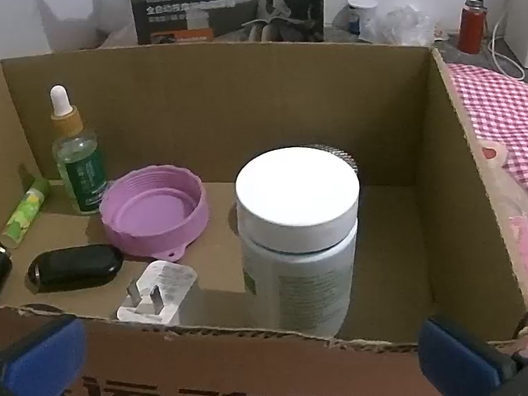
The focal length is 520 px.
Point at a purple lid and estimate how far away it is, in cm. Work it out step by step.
Location: (153, 210)
Endpoints: (100, 208), (209, 216)
Size in the image = √((209 − 100)² + (216 − 208)²) = 109 px
Real size ≈ 7.8 cm
Depth = focal length × real size ÷ size in the image = 520 × 7.8 ÷ 109 = 37.2 cm
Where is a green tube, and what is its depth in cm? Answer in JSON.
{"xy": [26, 214], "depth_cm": 37.0}
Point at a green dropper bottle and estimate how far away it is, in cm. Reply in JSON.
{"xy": [78, 169], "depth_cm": 35.9}
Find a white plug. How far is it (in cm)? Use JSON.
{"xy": [159, 301], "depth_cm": 25.6}
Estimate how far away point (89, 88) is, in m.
0.352
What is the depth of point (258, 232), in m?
0.214
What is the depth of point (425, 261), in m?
0.318
